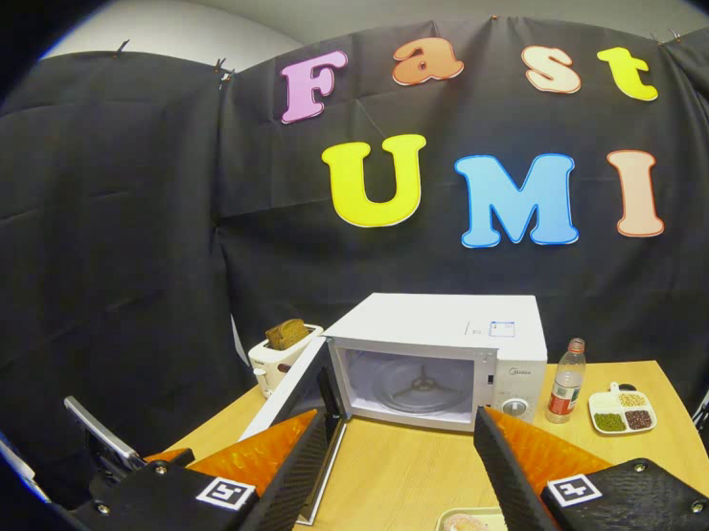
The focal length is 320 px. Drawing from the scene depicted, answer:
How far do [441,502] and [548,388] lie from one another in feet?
1.40

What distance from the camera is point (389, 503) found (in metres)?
0.35

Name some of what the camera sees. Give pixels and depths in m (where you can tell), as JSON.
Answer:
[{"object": "microwave oven", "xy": [445, 358]}, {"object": "bottle", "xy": [566, 382], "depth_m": 0.434}]

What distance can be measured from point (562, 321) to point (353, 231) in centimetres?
72.0

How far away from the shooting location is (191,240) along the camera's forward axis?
1033 mm

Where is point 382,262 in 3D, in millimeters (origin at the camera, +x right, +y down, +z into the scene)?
(87, -10, 949)

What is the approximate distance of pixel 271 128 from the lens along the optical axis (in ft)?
3.33

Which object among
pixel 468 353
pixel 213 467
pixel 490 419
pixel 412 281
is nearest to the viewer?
pixel 213 467

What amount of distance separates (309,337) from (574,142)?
0.96m

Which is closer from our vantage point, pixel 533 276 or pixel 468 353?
pixel 468 353

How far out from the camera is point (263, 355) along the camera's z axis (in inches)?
26.88

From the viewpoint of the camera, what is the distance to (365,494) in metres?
0.38

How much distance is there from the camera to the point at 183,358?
1024 millimetres

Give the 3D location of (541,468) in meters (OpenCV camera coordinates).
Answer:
(0.063, 0.081, 0.070)

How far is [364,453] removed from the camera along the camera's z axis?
0.49 meters

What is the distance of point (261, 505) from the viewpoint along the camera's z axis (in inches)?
2.45

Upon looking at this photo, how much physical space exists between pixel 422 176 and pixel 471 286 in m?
0.40

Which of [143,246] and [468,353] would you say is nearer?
[468,353]
